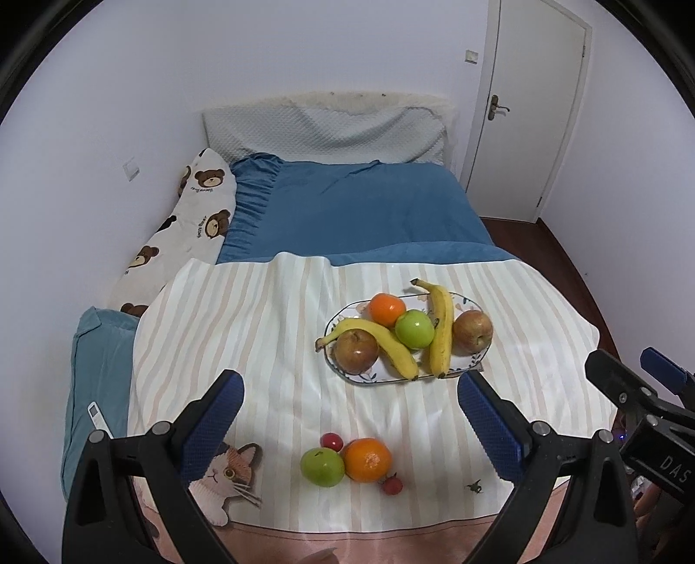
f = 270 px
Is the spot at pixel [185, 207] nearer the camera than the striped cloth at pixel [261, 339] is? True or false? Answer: false
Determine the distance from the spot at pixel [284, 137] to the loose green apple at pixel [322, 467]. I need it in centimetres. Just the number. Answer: 161.1
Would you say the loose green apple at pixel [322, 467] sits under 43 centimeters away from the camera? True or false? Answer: true
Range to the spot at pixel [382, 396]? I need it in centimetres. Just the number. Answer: 36.7
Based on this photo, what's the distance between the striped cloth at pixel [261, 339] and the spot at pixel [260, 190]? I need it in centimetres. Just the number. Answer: 109.3
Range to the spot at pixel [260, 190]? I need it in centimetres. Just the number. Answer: 125.4
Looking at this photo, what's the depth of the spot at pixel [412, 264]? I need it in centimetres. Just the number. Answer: 51.2
